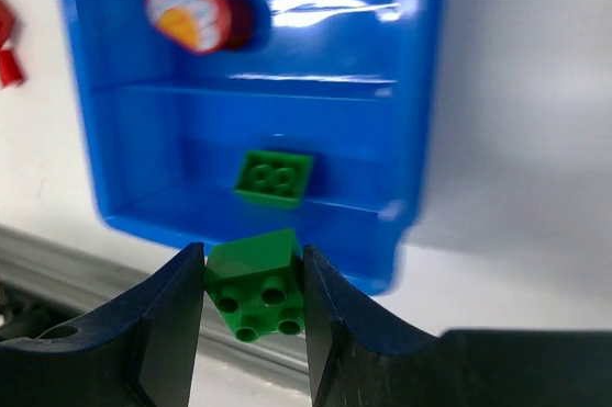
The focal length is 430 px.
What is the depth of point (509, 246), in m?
0.251
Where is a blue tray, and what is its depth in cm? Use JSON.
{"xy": [162, 143], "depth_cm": 31.4}
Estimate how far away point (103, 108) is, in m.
0.264
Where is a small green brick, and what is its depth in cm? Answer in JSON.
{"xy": [254, 273], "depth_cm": 13.5}
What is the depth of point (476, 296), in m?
0.271
